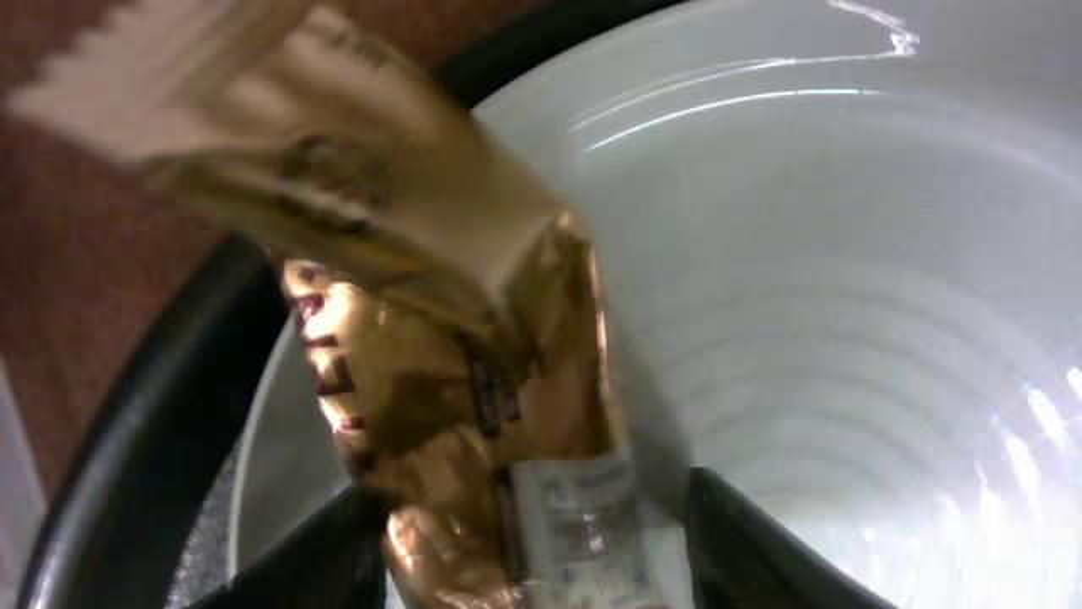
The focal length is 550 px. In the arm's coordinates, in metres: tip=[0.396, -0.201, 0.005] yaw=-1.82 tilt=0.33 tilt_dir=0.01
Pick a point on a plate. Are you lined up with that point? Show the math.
Plate: pixel (808, 153)
Spot straight below the gripper: (536, 500)
Gap right in the picture ≈ 0.044 m
Gap up in the picture ≈ 0.060 m
Picture right, in the arm's axes = (cos(yaw), sin(yaw)) = (cos(-1.82), sin(-1.82)) = (-0.247, -0.969)
Picture up, in the arm's axes = (-sin(yaw), cos(yaw)) = (0.969, -0.247)
Move = gap right * picture right + gap up * picture up = 0.044 * (-0.247, -0.969) + 0.060 * (0.969, -0.247) = (0.047, -0.057) m
New position = tip + move = (0.396, -0.201) + (0.047, -0.057) = (0.443, -0.258) m
Length of the move = sqrt(0.047^2 + (-0.057)^2) = 0.074 m
Lined up (within 0.02 m)? 0.074 >= 0.02, so no
